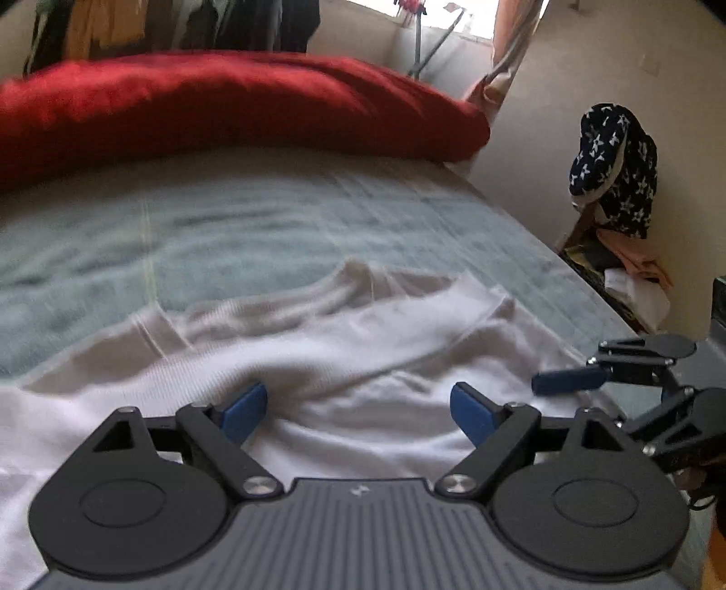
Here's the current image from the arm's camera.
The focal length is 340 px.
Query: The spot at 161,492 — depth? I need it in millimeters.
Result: The depth is 50 mm.
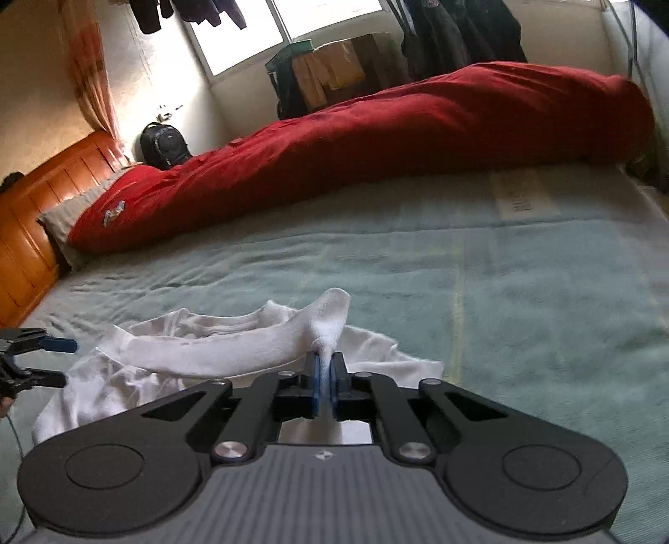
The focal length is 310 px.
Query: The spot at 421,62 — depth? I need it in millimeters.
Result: The depth is 1212 mm.
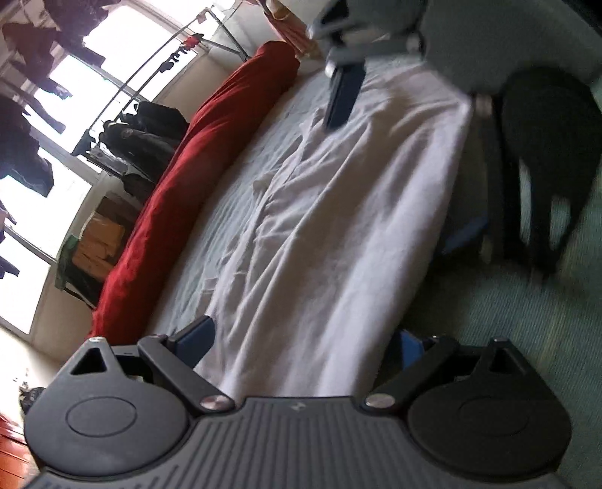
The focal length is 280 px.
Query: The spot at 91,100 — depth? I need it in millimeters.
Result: The depth is 1597 mm.
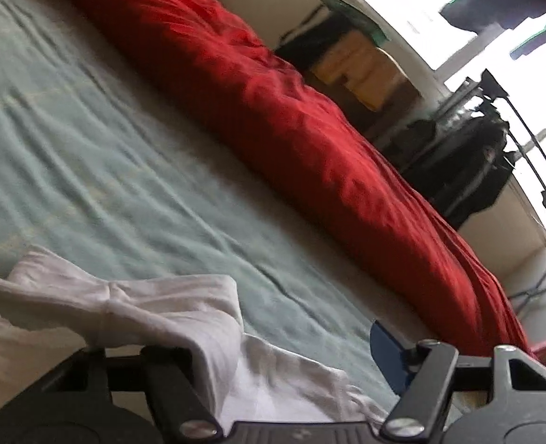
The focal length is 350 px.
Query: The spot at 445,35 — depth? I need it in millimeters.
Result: The depth is 1829 mm.
